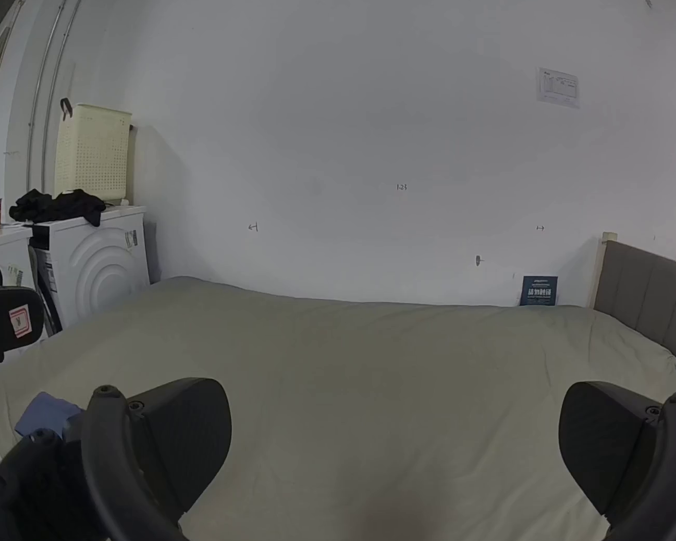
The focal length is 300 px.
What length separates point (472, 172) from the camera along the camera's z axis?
3.424 feet

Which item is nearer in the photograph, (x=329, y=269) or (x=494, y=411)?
(x=494, y=411)

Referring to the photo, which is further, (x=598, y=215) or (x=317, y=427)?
(x=598, y=215)

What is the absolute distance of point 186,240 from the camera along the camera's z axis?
4.609 feet

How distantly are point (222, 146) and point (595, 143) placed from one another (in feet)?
5.610

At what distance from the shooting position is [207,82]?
1.177m

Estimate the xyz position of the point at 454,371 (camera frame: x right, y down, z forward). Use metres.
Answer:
(0.291, 0.268, 0.701)

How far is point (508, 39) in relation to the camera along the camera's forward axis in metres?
0.842

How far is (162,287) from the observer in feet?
4.001

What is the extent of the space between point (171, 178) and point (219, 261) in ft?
1.654

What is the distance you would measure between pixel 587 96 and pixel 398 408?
1.441 m

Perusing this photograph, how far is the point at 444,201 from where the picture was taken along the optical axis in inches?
43.21

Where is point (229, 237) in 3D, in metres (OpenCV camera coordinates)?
(-0.512, -0.144, 1.341)

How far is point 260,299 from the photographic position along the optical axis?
118.3 centimetres

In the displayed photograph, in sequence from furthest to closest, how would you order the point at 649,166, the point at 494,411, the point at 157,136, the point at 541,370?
the point at 157,136 → the point at 649,166 → the point at 541,370 → the point at 494,411

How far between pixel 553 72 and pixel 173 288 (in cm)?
191.4

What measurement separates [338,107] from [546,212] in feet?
3.247

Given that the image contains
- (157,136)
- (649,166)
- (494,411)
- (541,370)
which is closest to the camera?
(494,411)

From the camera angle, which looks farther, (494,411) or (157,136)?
(157,136)

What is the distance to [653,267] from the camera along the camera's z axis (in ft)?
1.951

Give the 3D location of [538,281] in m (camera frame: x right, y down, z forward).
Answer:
(0.864, 0.069, 1.091)

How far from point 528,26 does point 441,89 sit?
0.552m

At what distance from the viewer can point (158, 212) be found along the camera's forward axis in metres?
1.409
